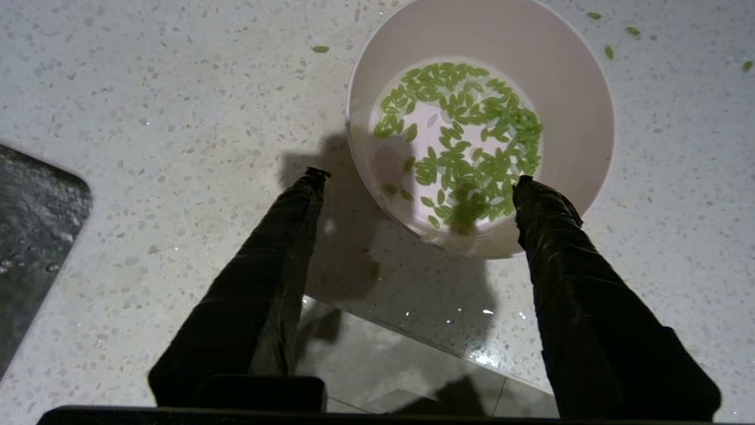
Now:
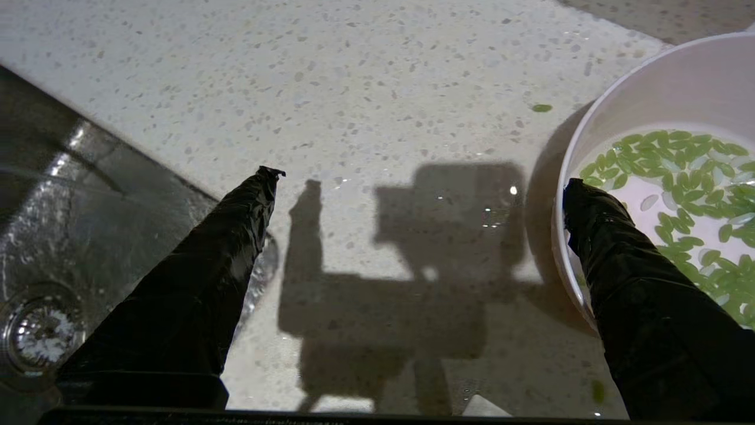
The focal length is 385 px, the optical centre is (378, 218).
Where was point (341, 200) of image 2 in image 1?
[148, 140]
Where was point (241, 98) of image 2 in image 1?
[25, 43]
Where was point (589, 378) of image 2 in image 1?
[368, 261]
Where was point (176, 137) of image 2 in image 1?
out of view
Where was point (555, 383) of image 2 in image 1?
[344, 268]
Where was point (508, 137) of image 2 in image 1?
[294, 75]
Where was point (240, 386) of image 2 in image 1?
[67, 317]
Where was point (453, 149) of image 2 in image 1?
[248, 87]
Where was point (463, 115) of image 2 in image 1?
[255, 57]
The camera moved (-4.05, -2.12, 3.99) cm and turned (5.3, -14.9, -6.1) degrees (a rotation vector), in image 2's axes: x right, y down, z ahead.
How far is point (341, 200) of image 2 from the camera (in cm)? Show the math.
Match in image 1: (148, 140)
Lens distortion: small
With the camera's turn undone = (148, 140) rotated by (-5.3, 14.9, 6.1) degrees = (277, 167)
Disparity in x = 277 - 341 = -64 px
Pixels from centre = 277 - 378 = -101 px
Depth = (focal length * move right - pixels from centre * move ahead) / disparity = (385 * (-4.05) - (-101) * 3.99) / (-64) = (-1559.25 - (-402.99)) / (-64) = -1156.26 / (-64) = 18.1 cm
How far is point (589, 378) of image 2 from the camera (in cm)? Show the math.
Match in image 1: (368, 261)
Lens distortion: small
With the camera's turn undone = (368, 261) rotated by (-5.3, 14.9, 6.1) degrees = (464, 303)
Disparity in x = 464 - 589 = -125 px
Pixels from centre = 464 - 378 = 86 px
Depth = (focal length * move right - pixels from centre * move ahead) / disparity = (385 * (-4.05) - 86 * 3.99) / (-125) = (-1559.25 - 343.14) / (-125) = -1902.39 / (-125) = 15.2 cm
